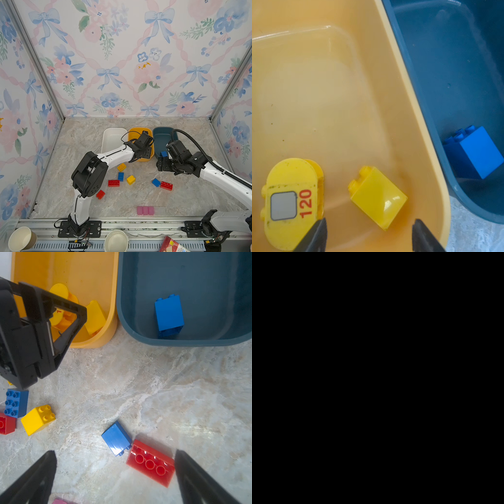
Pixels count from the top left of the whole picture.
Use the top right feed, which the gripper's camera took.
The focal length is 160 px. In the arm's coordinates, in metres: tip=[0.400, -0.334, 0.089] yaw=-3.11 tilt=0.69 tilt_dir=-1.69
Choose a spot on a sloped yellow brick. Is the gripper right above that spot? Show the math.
Sloped yellow brick: pixel (378, 198)
Spot straight below the gripper: (361, 213)
Gap right in the image: about 0.013 m
Gap up in the image: about 0.011 m
Image right, in the arm's axes = (cos(yaw), sin(yaw)) = (cos(-3.11), sin(-3.11)) = (-1.000, -0.032)
Image up, in the arm's axes = (-sin(yaw), cos(yaw)) = (0.032, -1.000)
Move = gap right * image right + gap up * image up = 0.013 * (-1.000, -0.032) + 0.011 * (0.032, -1.000) = (-0.013, -0.011) m
New position = tip + move = (0.400, -0.334) + (-0.013, -0.011) = (0.387, -0.345) m
Distance to move = sqrt((-0.013)^2 + (-0.011)^2) = 0.017 m
Lined up (within 0.02 m)? 0.017 < 0.02, so yes
